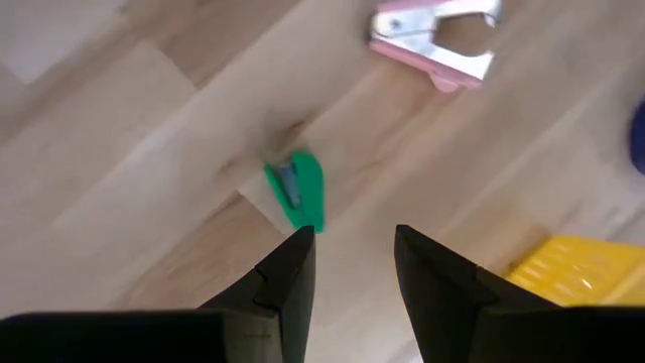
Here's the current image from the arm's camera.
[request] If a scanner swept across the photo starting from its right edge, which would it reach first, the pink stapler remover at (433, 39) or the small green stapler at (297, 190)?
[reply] the pink stapler remover
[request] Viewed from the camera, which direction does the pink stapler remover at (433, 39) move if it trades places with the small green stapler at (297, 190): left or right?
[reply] left
